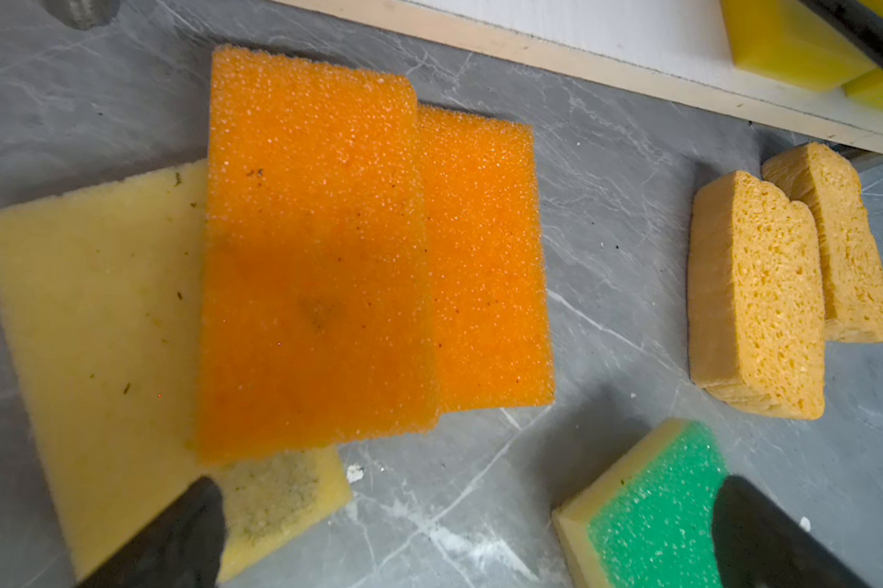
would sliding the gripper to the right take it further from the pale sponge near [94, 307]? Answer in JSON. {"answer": true}
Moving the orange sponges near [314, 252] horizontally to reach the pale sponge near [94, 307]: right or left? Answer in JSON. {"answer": "left"}
